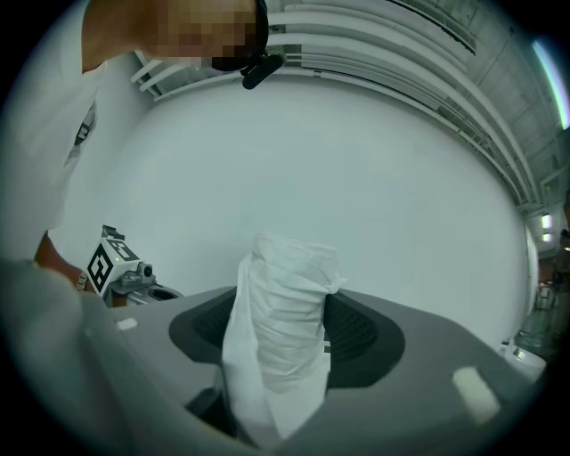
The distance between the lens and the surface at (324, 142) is 55.9 centimeters.
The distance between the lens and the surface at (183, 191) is 53.5 centimeters.
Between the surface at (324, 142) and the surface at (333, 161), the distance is 12.5 centimeters.
